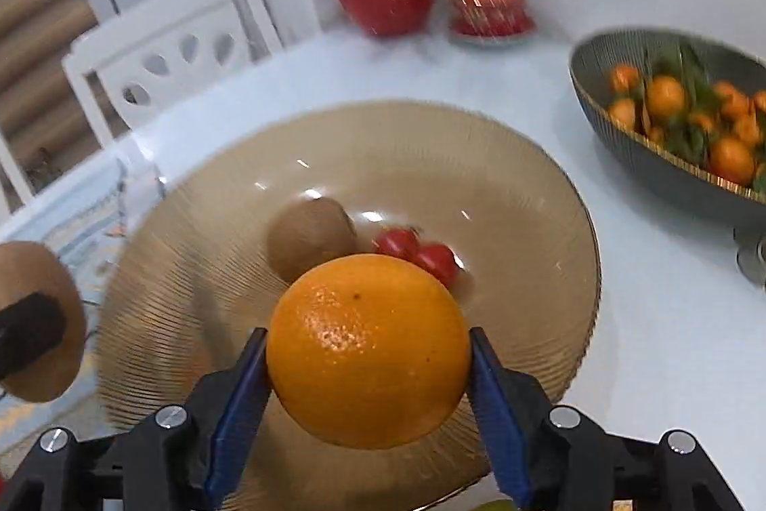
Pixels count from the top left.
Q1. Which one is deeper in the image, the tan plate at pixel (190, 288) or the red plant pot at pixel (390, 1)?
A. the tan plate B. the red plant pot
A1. B

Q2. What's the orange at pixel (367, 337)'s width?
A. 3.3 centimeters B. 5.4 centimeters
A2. B

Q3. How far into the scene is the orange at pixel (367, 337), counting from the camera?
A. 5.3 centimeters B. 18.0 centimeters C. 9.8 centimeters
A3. C

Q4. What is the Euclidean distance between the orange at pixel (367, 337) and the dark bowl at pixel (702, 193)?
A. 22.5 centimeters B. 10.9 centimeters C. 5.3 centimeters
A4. A

